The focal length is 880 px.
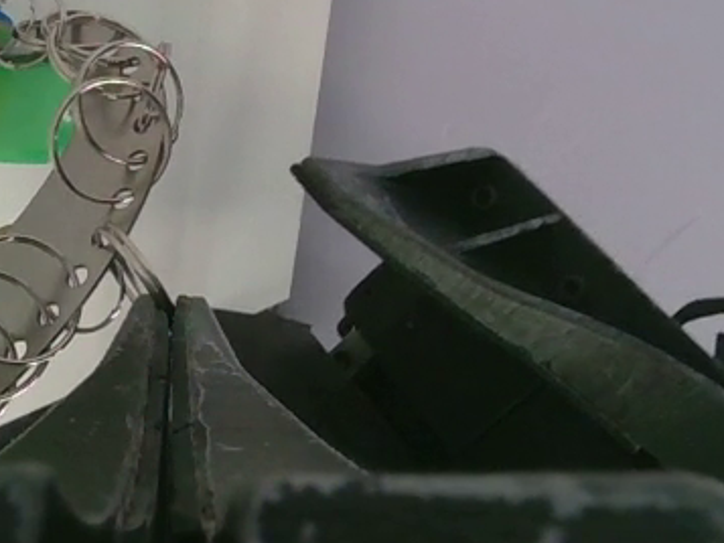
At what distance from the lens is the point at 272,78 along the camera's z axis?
64.3 cm

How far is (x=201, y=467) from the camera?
0.253ft

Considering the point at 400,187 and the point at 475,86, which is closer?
the point at 400,187

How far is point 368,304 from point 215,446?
0.515 feet

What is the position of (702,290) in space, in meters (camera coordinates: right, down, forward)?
(0.262, 0.013, 0.760)

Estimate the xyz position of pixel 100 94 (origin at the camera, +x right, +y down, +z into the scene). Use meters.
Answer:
(-0.049, -0.033, 0.156)

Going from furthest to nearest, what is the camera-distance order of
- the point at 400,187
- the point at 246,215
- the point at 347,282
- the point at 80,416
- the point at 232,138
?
the point at 347,282 → the point at 246,215 → the point at 232,138 → the point at 400,187 → the point at 80,416

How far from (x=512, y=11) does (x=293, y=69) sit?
0.677 feet

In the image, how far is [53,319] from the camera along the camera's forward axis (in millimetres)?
140

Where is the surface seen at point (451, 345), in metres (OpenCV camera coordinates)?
(0.020, 0.018, 0.224)

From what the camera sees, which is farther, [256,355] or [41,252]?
[256,355]

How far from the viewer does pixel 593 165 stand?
766mm

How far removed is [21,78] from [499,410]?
0.131m

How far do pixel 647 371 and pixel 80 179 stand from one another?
11.7cm

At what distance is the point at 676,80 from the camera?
29.30 inches

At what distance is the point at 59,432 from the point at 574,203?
2.357ft

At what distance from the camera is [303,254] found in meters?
0.838

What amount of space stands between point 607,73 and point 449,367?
0.589 metres

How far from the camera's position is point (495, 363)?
0.218m

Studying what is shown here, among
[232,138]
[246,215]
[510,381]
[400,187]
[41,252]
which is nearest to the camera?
[41,252]

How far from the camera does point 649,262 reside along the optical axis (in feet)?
2.508

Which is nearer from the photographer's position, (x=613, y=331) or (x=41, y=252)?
(x=41, y=252)

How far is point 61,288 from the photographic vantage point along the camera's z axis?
0.466ft
